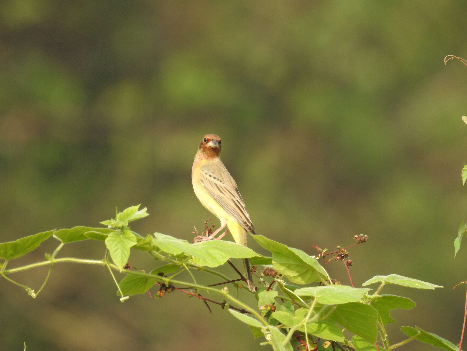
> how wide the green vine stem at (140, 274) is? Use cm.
approximately 0.4 centimeters
